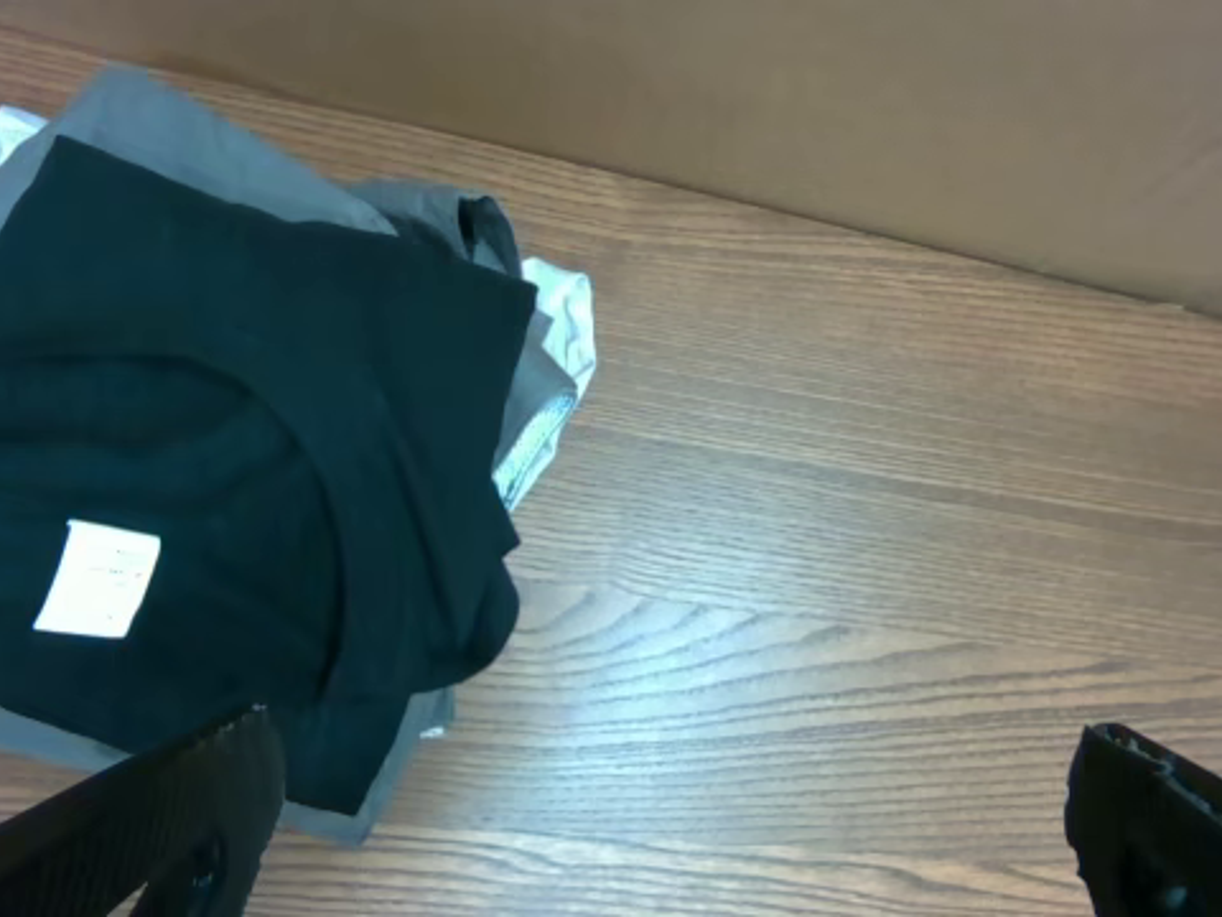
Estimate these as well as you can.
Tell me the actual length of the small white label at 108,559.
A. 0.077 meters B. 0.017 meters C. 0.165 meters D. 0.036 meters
D
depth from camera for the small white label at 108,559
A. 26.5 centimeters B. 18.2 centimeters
A
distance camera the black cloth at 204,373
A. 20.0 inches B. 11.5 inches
B
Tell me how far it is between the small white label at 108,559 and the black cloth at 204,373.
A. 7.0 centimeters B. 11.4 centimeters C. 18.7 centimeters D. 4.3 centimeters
A
